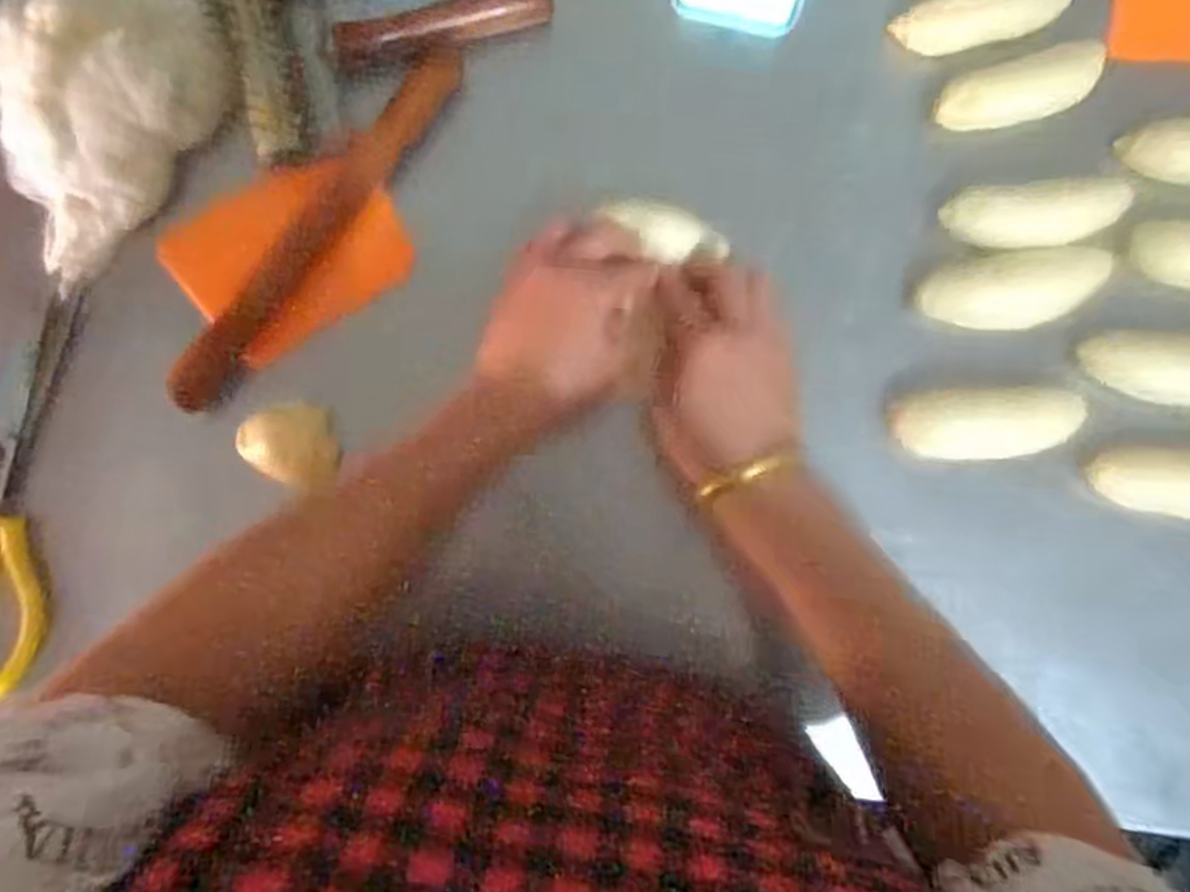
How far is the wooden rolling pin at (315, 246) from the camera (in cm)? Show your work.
Edges: (453, 49), (177, 409)
True span ≈ 25.4 cm
Apparent span = √((453 - 177)² + (409 - 49)²) = 454 px
Focal length ≈ 910 px
Distance = focal length × true span / apparent span = 910 × 25.4 / 454 = 50.9 cm
